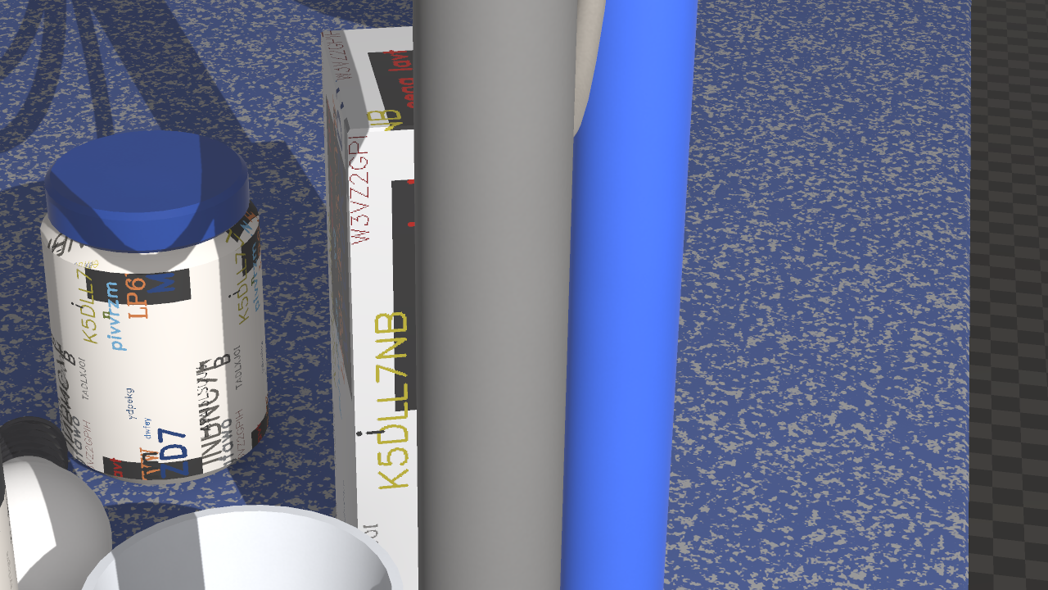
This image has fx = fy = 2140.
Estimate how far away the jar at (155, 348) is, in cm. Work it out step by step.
Real size ~ 12.4 cm
Endpoints: (145, 130), (162, 484)
Size in pixels = sqrt((162 - 145)**2 + (484 - 130)**2) = 354 px
Distance from the camera = focal length * real size / size in pixels = 2140 * 12.4 / 354 = 75.0 cm
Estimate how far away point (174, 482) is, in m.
0.750
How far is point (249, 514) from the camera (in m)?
0.587
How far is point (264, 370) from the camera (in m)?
0.763
